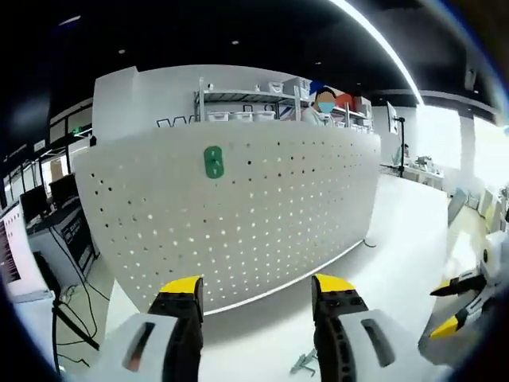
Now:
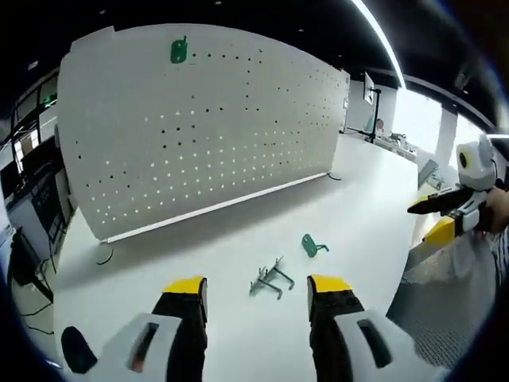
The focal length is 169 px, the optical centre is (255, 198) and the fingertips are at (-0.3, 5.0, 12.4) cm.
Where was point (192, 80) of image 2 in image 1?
[231, 193]
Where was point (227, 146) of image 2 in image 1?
[263, 245]
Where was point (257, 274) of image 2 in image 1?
[297, 360]
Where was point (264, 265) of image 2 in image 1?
[304, 353]
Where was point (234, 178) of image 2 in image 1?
[268, 269]
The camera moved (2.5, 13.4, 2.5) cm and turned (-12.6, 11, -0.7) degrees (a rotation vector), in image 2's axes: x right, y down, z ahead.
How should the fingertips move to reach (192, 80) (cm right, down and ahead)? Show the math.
Match in image 1: (231, 193)
Lens distortion: too large to triangulate
Depth ≈ 20.5 cm
Right of the camera ≈ -9.9 cm
Down from the camera ≈ -18.7 cm
Offset = (right, down, depth) - fingertips = (-9.9, -18.7, 20.5) - (-0.3, 5.0, 12.4) = (-9.6, -23.7, 8.1) cm
Between the fingers? no
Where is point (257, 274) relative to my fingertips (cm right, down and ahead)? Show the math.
Match in image 1: (297, 360)
Lens distortion: too large to triangulate
Depth ≈ 22.7 cm
Right of the camera ≈ 0.3 cm
Down from the camera ≈ 10.9 cm
Offset = (right, down, depth) - fingertips = (0.3, 10.9, 22.7) - (-0.3, 5.0, 12.4) = (0.6, 5.9, 10.3) cm
Between the fingers? no
